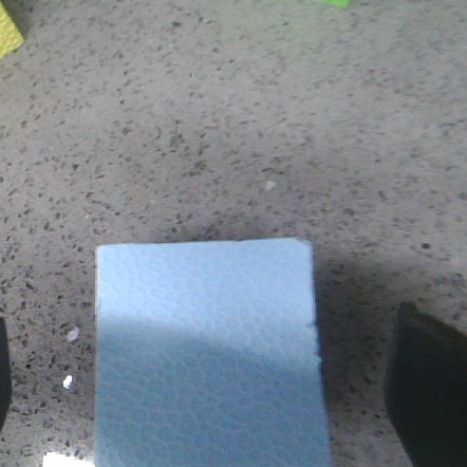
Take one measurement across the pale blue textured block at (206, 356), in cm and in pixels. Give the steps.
Actual size ≈ 5.8 cm
Edge pixels: (98, 358), (318, 354)
Size in the image = √((318 - 98)² + (358 - 354)²) = 220 px
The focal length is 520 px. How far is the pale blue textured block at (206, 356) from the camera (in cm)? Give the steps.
Distance from the camera = focal length · actual size / size in the image = 520 · 5.8 / 220 = 13.7 cm
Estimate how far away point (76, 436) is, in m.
0.190
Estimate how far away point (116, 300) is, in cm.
14.0
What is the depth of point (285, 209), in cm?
20.7
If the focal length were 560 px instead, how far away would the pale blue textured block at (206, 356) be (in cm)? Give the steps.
Distance from the camera = focal length · actual size / size in the image = 560 · 5.8 / 220 = 14.8 cm
